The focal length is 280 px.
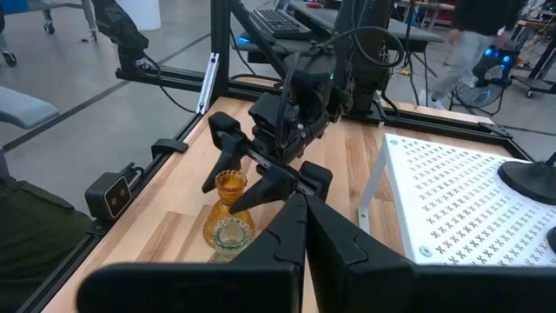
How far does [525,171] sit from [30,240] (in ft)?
2.865

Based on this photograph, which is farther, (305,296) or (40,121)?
(40,121)

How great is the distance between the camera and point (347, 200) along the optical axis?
0.475 m

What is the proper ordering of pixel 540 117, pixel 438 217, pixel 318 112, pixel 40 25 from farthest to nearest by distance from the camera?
pixel 40 25 > pixel 540 117 > pixel 318 112 > pixel 438 217

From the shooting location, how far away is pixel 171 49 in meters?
3.522

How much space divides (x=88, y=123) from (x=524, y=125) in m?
4.130

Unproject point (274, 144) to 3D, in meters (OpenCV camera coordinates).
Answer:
(-0.005, -0.017, 0.348)

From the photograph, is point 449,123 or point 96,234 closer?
point 96,234

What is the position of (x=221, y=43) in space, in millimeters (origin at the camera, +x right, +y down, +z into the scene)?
(-135, -273, 668)

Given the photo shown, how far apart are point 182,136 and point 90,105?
230.0 centimetres

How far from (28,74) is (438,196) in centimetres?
359.1

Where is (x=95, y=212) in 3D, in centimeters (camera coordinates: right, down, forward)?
(-23.3, 6.9, 35.6)

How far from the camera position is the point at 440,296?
0.116 feet

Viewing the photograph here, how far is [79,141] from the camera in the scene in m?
1.981

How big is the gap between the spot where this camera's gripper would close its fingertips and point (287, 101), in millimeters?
245

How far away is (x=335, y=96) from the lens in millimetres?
408

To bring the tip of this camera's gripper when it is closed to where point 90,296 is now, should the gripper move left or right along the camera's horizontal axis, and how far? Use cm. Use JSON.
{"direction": "left", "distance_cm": 3.4}

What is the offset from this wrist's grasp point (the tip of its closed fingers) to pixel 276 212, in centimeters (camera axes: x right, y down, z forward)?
(-1.4, 6.4, 32.3)

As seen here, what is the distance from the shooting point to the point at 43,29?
11.705 feet

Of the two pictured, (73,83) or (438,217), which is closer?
(438,217)

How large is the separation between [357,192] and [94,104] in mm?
2590

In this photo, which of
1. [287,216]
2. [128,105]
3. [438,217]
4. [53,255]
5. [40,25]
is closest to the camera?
[287,216]

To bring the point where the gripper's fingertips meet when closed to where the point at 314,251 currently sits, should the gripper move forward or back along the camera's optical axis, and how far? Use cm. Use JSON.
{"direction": "back", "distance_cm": 2.5}

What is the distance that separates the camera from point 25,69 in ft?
8.955

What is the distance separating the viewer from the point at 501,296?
0.116 feet

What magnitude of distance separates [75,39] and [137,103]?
6.355ft

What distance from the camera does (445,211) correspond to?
0.872ft
